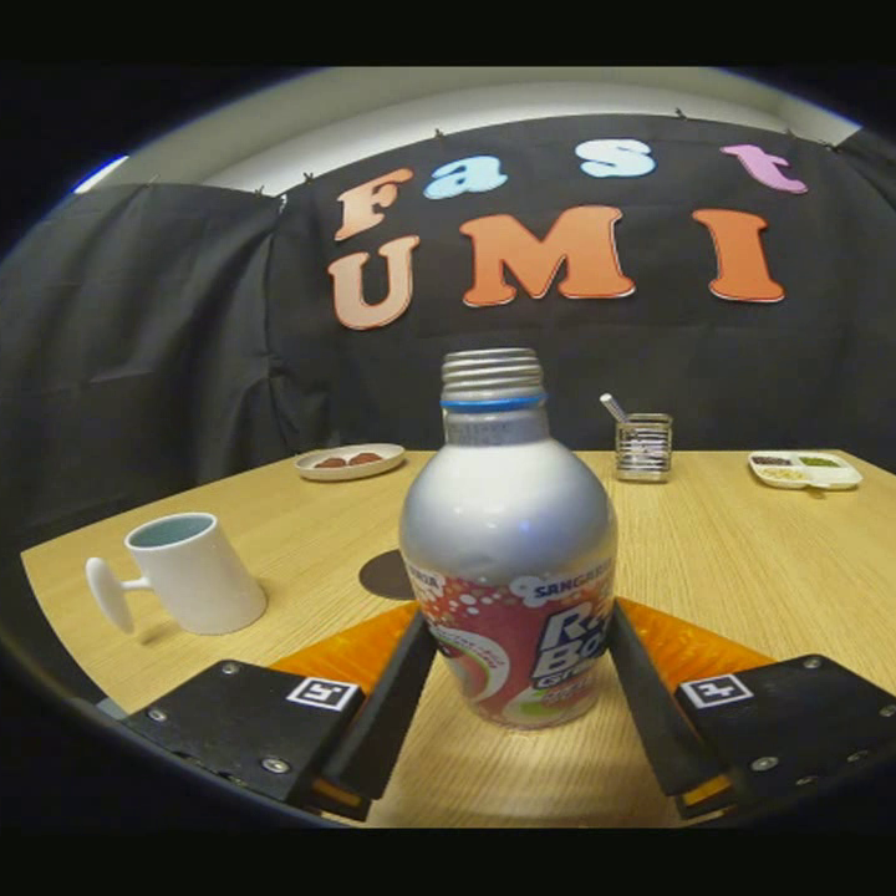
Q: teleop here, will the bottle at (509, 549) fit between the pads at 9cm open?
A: yes
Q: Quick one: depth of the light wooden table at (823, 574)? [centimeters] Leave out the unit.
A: 25.9
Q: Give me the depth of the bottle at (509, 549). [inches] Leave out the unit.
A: 3.8
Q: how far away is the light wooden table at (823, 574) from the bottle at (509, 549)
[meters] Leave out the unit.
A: 0.322
